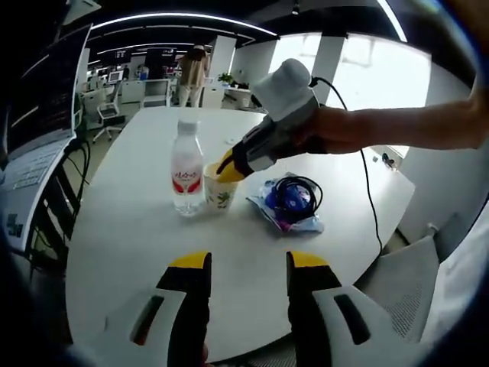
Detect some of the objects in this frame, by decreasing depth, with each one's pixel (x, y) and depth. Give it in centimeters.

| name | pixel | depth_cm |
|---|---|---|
| green potted plant | [226, 79] | 309.3 |
| white office chair | [157, 92] | 187.4 |
| blue plastic snack bag | [289, 201] | 35.4 |
| coiled black cable | [292, 216] | 32.3 |
| white paper cup | [219, 196] | 27.5 |
| clear plastic water bottle | [187, 157] | 21.5 |

